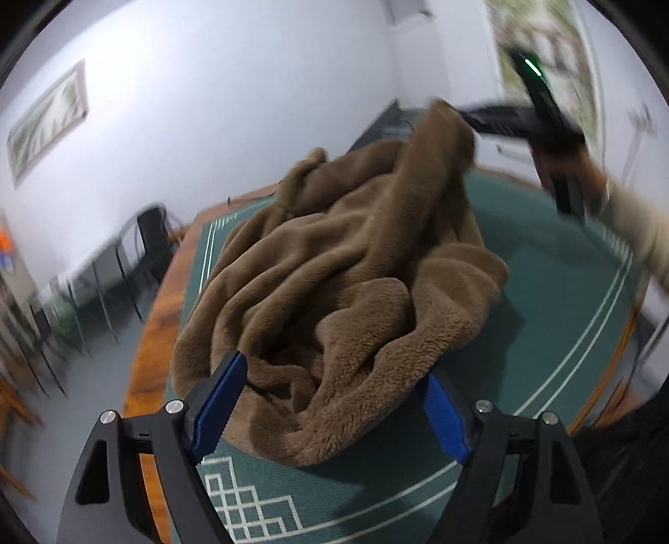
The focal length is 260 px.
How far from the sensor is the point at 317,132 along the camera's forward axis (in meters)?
1.950

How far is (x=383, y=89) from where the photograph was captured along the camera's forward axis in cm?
188.0

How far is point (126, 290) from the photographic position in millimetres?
1908

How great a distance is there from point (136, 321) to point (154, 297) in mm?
308

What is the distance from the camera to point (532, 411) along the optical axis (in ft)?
0.460

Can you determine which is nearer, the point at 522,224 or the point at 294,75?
the point at 522,224

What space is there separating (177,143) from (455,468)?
2.336m

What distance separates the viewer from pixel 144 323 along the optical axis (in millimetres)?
1689

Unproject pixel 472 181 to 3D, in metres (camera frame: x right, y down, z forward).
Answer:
(0.377, -0.273, 0.560)

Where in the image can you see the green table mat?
(556, 317)

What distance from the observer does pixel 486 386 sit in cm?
17.4

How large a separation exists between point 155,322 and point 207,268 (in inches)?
5.55

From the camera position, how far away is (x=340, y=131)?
201.1 cm

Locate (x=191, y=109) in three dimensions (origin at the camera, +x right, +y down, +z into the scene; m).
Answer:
(-1.095, -1.403, 1.469)

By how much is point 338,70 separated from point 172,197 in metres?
1.816

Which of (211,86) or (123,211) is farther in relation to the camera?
(123,211)

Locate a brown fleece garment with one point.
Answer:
[346,268]

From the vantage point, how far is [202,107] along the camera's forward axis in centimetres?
149.7

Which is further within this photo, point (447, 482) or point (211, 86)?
point (211, 86)
